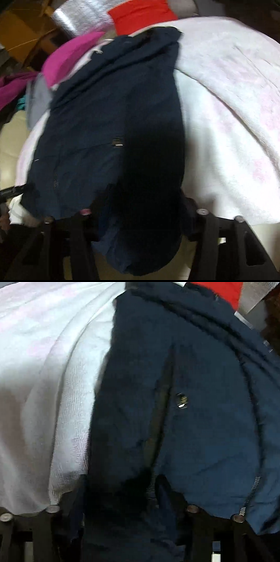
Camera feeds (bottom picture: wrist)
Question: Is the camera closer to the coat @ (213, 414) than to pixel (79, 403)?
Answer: no

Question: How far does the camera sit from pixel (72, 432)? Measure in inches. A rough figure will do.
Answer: Its depth is about 5 inches.

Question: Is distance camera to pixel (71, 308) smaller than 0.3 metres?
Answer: yes

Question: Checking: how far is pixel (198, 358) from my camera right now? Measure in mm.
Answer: About 204 millimetres from the camera.

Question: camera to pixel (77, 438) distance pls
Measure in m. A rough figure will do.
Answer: 0.13 metres.

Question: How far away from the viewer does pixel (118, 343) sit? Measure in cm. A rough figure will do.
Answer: About 17 centimetres from the camera.

